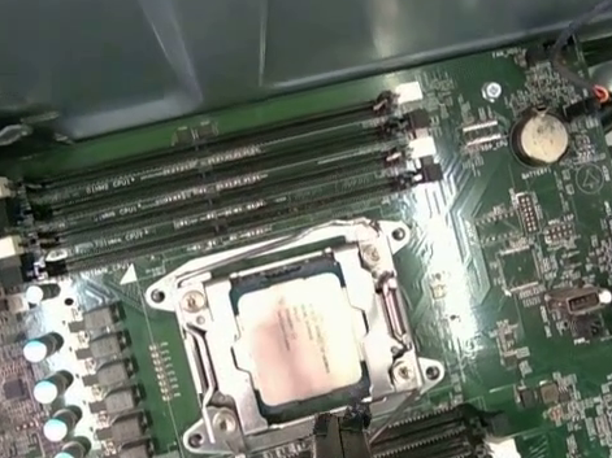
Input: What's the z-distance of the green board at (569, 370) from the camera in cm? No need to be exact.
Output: Roughly 21 centimeters
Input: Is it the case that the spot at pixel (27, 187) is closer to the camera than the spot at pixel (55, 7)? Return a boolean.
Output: False
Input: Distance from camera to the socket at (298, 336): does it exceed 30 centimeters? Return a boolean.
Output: False
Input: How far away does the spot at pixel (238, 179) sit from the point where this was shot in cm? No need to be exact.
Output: Roughly 20 centimeters
